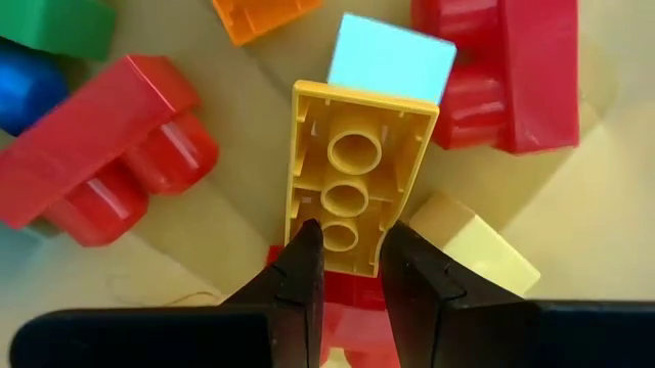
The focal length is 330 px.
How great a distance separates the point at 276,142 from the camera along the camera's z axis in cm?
12.7

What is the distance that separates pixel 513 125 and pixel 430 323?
63 mm

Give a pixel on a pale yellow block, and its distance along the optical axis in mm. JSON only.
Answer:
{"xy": [476, 245], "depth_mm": 101}

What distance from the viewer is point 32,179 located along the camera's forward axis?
9.5cm

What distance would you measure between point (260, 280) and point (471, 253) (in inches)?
2.63

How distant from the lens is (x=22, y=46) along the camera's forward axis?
3.85 inches

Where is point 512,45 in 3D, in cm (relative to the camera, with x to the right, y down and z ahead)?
(5.1, -3.8, 9.1)

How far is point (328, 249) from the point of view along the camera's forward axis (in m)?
0.106

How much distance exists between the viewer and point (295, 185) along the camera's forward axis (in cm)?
9.5

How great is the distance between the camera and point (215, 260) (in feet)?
0.450

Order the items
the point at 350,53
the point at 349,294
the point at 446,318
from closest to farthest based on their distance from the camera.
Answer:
the point at 446,318 < the point at 350,53 < the point at 349,294

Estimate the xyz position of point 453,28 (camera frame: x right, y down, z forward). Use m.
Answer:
(0.036, -0.044, 0.095)

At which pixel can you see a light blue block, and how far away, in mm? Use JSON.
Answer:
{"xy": [394, 55], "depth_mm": 85}

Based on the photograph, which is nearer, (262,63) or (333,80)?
(333,80)

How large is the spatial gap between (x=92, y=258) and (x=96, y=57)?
0.262 feet

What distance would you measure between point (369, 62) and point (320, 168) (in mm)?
32

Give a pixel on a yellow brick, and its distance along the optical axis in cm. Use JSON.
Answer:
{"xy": [358, 165], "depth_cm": 9.2}

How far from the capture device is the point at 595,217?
0.453 feet

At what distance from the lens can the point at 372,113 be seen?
0.290ft

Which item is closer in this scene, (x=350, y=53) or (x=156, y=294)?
(x=350, y=53)
